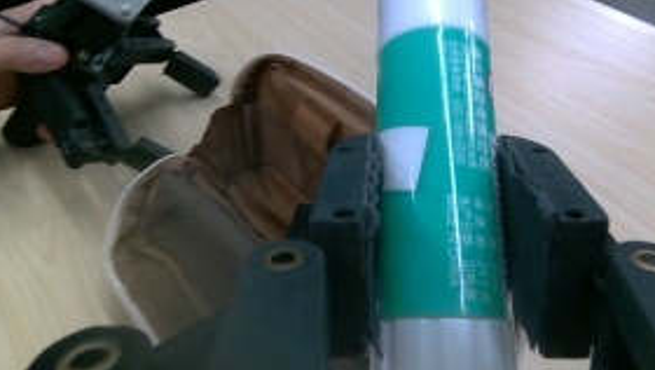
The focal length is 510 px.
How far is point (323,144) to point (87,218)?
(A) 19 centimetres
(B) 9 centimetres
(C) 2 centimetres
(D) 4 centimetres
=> A
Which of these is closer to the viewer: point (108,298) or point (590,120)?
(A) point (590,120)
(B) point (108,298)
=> B
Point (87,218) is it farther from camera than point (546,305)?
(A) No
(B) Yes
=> B
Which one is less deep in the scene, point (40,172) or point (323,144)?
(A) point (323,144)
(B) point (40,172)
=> A
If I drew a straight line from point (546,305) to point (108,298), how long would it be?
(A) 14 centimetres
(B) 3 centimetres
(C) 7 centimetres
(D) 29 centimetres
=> D
